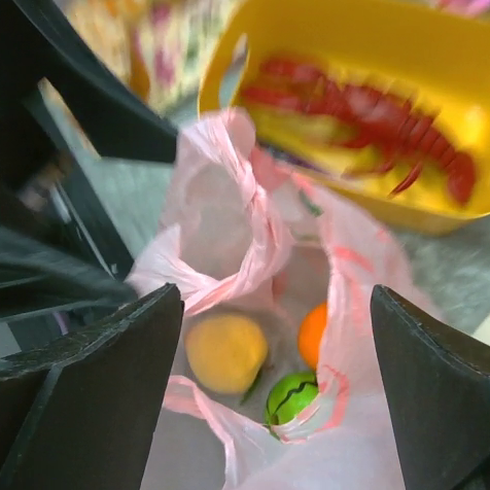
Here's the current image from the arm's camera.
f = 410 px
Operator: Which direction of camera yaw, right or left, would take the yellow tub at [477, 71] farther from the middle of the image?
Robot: Left.
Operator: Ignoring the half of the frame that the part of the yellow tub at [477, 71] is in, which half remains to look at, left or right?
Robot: Left.
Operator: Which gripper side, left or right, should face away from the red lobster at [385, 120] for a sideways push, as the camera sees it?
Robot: Left.
